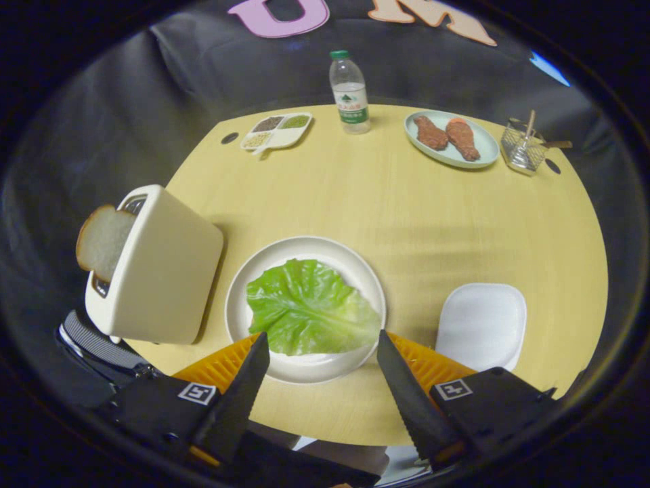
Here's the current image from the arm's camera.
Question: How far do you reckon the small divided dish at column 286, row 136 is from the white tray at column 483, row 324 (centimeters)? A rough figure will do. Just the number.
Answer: 55

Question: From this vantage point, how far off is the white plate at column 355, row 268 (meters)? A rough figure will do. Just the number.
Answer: 0.28

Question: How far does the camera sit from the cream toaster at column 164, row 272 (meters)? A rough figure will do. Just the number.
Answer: 0.23

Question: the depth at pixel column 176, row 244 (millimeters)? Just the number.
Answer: 250

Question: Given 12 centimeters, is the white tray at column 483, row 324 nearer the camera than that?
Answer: no

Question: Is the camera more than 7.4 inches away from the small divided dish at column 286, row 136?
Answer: yes

